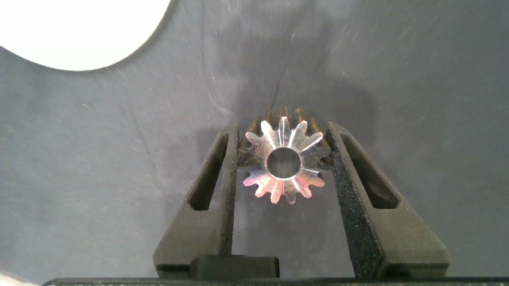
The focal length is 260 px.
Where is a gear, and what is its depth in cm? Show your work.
Pixel: (283, 142)
Edge pixels: (283, 193), (286, 117)
Size in pixels = √((286 − 283)² + (193 − 117)²) = 76 px
Real size ≈ 3.5 cm
Depth = focal length × real size / size in pixels = 260 × 3.5 / 76 = 12.0 cm
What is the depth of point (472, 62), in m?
0.13
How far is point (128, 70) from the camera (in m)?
0.15
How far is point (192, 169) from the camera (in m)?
0.17
